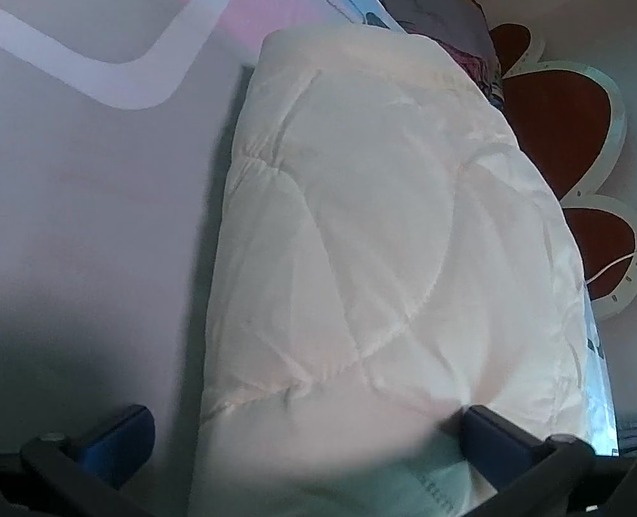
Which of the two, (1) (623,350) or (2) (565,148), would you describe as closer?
(1) (623,350)

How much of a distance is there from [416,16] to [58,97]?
149.2cm

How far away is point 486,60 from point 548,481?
1616 mm

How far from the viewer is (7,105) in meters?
0.134

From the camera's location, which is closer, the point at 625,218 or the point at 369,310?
the point at 369,310

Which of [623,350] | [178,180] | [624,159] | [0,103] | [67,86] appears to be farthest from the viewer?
[624,159]

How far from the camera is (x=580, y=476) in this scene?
0.253ft

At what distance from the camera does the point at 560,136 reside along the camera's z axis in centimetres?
141.2

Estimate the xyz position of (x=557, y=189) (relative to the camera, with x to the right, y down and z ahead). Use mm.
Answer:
(754, -230, 1353)

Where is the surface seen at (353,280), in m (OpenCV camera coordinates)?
(0.011, 0.007, 0.152)

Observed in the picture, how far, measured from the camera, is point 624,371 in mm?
1047

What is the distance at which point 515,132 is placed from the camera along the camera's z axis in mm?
1542

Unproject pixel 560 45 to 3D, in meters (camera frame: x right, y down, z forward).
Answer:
(0.990, -0.898, 1.623)

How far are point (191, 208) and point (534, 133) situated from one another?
158.4 cm

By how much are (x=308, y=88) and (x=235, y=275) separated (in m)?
0.098

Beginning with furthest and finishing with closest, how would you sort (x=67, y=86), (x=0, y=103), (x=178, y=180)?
(x=178, y=180)
(x=67, y=86)
(x=0, y=103)

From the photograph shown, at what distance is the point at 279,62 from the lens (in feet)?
0.720

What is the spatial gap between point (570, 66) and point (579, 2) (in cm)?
50.5

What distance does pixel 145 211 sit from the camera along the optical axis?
0.574 ft

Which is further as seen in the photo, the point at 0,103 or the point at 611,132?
the point at 611,132

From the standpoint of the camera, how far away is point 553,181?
1.373m

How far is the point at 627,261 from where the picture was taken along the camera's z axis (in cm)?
111.5

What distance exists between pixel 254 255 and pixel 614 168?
1.505m
